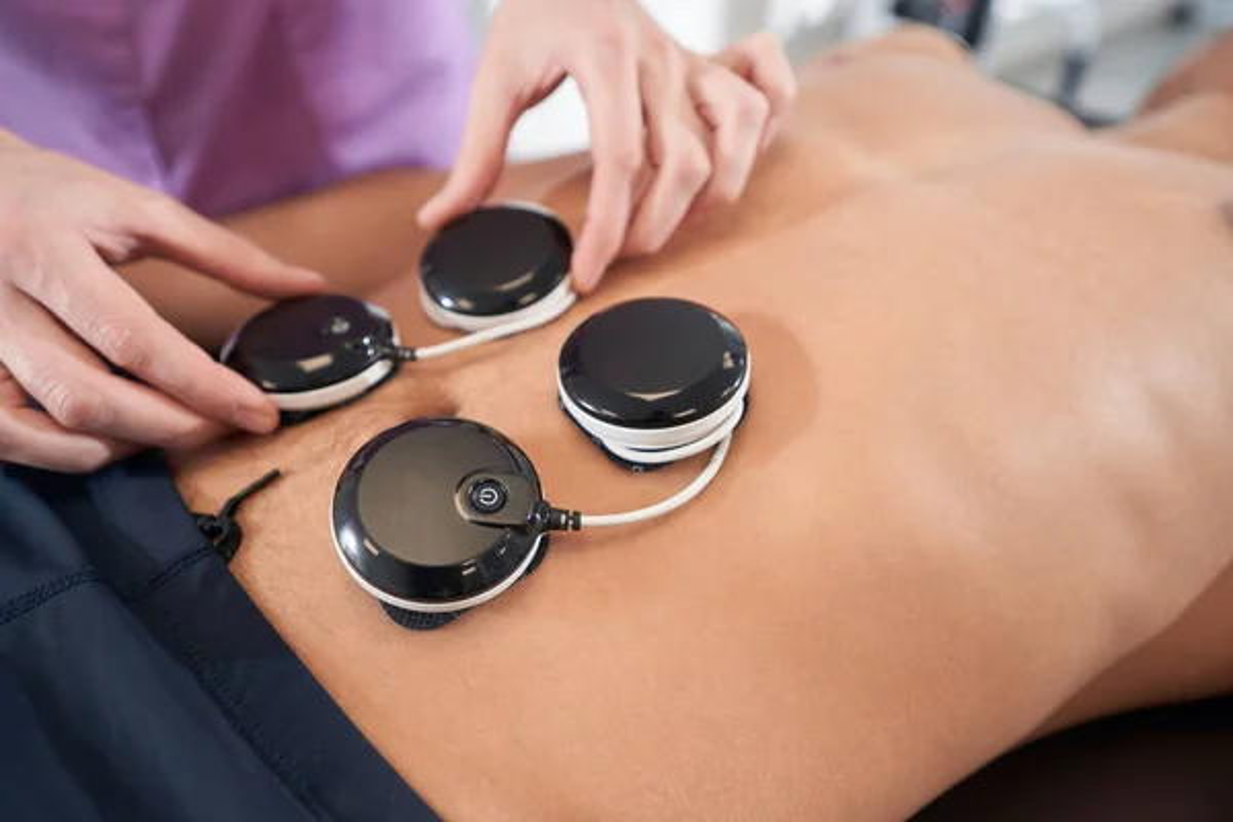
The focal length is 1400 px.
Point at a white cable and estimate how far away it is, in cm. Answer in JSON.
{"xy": [664, 451], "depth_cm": 41.6}
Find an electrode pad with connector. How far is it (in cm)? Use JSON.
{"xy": [438, 518], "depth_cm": 39.4}
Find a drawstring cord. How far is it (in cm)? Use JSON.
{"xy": [229, 522], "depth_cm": 41.7}
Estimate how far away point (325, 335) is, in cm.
45.4
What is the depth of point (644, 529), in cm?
41.3
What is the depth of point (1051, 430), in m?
0.436
